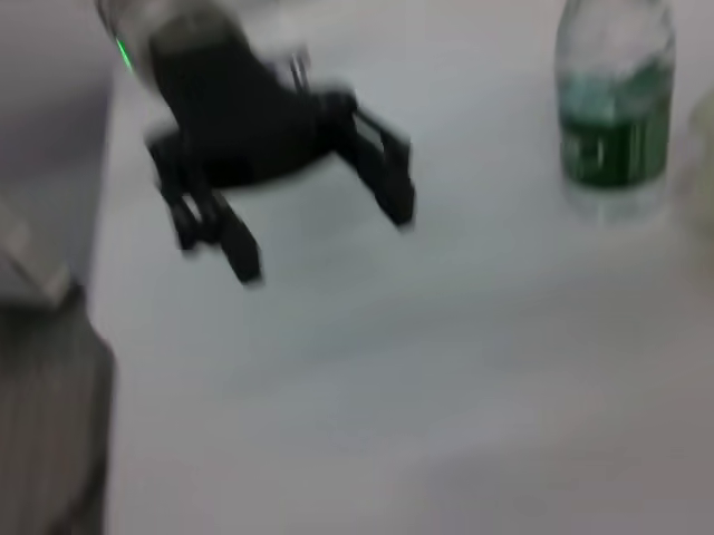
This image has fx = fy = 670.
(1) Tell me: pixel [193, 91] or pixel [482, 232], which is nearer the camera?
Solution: pixel [193, 91]
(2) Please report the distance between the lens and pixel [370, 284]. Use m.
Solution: 0.430
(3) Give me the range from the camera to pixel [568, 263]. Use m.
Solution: 0.402
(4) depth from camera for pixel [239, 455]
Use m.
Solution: 0.368
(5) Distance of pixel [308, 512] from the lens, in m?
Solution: 0.335
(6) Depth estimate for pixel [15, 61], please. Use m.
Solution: 0.723
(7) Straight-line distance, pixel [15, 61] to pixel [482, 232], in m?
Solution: 0.566
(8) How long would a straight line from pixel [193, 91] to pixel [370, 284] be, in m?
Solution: 0.161
